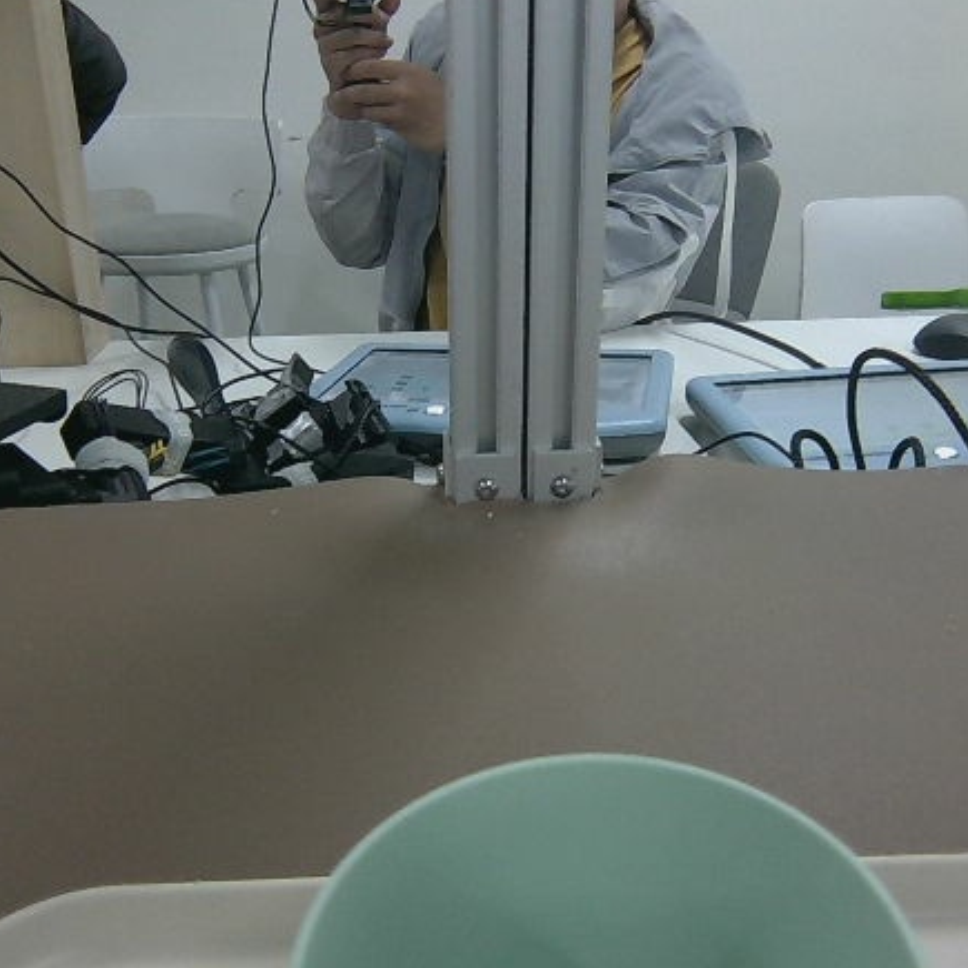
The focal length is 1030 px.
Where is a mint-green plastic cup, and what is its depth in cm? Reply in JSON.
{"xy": [586, 877], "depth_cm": 18.7}
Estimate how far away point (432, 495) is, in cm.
46.9
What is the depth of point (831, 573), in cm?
40.3
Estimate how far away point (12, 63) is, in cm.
93.9
